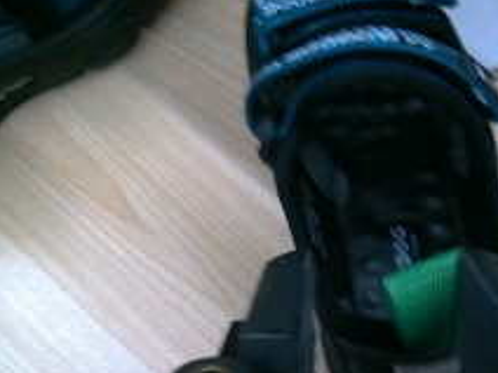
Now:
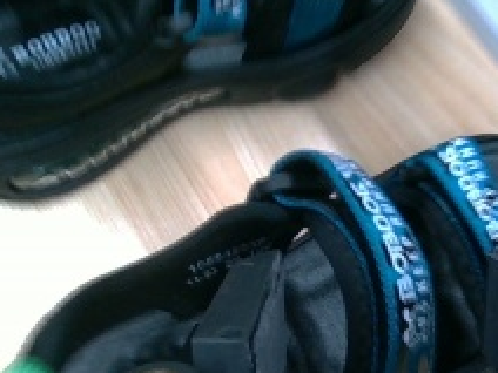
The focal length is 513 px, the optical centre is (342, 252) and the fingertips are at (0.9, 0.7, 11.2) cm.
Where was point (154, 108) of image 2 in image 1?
out of view
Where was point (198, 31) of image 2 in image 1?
out of view
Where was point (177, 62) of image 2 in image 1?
out of view
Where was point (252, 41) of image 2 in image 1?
[27, 17]
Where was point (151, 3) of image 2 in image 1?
out of view
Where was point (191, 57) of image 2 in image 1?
out of view
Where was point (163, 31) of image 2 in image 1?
out of view
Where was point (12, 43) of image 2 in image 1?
out of view
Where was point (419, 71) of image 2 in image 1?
[215, 3]
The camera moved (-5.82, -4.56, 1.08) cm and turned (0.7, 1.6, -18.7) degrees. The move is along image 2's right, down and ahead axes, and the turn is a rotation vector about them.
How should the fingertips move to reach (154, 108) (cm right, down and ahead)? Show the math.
Match in image 1: out of view, so can't triangulate
Depth ≈ 17.9 cm
Right of the camera = (x - centre x) · depth / focal length = (154 - 342) · 17.9 / 513 = -6.6 cm
Down from the camera = (y - centre y) · depth / focal length = (108 - 252) · 17.9 / 513 = -5.0 cm
Offset = (right, down, depth) - fingertips = (-6.6, -5.0, 17.9) - (0.9, 0.7, 11.2) = (-7.5, -5.7, 6.7) cm
Between the fingers? no
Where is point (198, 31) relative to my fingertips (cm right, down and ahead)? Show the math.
Match in image 1: out of view, so can't triangulate
Depth ≈ 14.0 cm
Right of the camera = (x - centre x) · depth / focal length = (198 - 342) · 14.0 / 513 = -3.9 cm
Down from the camera = (y - centre y) · depth / focal length = (31 - 252) · 14.0 / 513 = -6.0 cm
Offset = (right, down, depth) - fingertips = (-3.9, -6.0, 14.0) - (0.9, 0.7, 11.2) = (-4.8, -6.7, 2.8) cm
Between the fingers? no
